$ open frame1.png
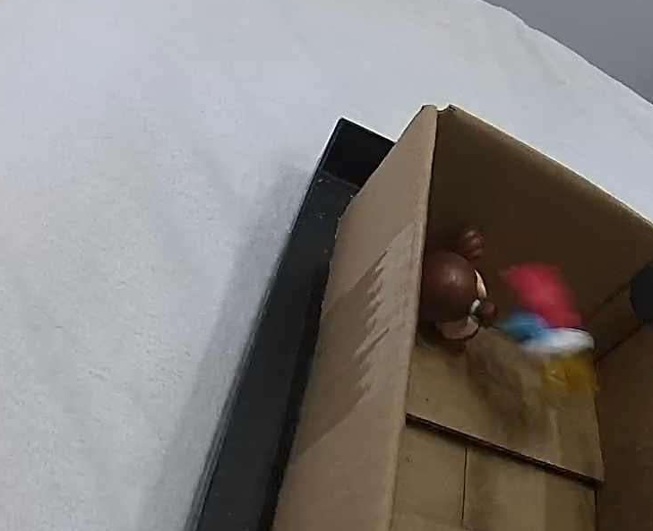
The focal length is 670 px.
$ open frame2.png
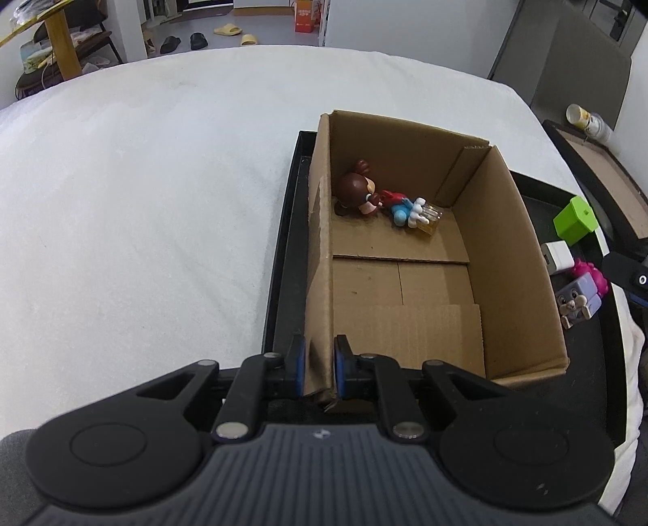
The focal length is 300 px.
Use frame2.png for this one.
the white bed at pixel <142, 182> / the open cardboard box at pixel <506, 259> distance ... 14.3 inches.
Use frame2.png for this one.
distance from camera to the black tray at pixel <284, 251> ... 9.6 inches.
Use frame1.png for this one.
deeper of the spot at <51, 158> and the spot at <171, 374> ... The spot at <51, 158>.
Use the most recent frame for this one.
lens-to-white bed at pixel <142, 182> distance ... 11.4 inches.
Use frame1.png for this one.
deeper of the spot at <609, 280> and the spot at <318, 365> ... The spot at <609, 280>.
